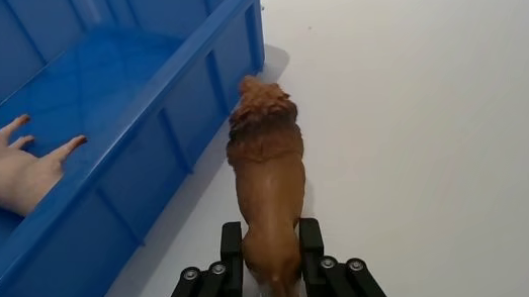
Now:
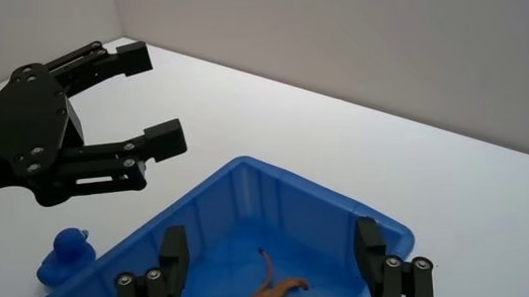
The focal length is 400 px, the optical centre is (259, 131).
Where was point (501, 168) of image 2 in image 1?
out of view
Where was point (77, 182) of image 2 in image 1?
out of view
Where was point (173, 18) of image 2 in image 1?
out of view
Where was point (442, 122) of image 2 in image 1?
out of view
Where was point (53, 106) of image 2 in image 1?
out of view
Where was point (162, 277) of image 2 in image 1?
on the gripper
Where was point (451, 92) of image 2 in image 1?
out of view
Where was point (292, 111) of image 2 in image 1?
out of view
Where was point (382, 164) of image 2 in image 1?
out of view
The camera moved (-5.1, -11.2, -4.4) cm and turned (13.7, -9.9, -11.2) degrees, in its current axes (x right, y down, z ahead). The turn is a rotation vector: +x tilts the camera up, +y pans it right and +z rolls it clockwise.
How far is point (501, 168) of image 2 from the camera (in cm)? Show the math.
Match in image 1: out of view, so can't triangulate
Depth by eye ≈ 44.0 cm
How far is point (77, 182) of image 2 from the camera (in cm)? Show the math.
Match in image 1: out of view, so can't triangulate
Depth by eye ≈ 18.9 cm
